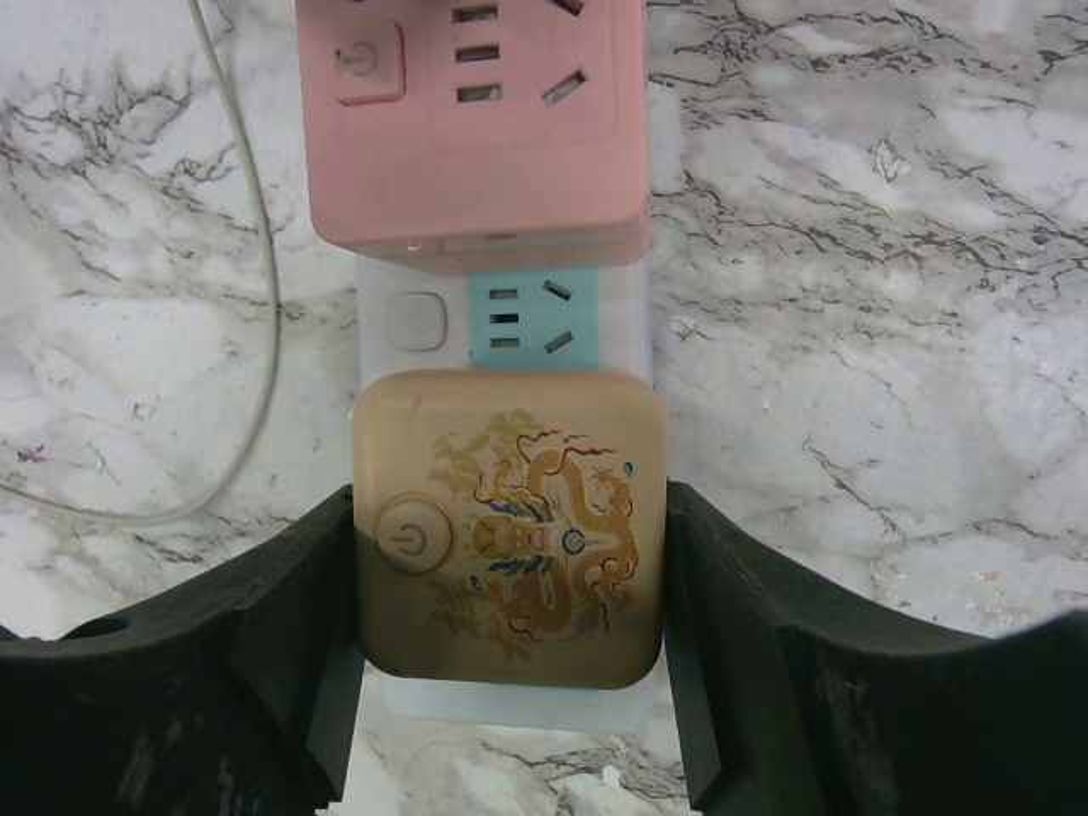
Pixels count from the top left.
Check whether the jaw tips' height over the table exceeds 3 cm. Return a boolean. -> true
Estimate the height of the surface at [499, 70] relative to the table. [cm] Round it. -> 9 cm
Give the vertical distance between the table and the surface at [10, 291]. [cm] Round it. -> 0 cm
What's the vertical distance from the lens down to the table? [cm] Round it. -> 20 cm
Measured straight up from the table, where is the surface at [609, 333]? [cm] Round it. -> 3 cm
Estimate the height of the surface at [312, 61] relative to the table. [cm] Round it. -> 9 cm
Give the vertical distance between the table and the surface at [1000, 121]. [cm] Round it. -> 0 cm
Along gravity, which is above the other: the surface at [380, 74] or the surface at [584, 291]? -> the surface at [380, 74]
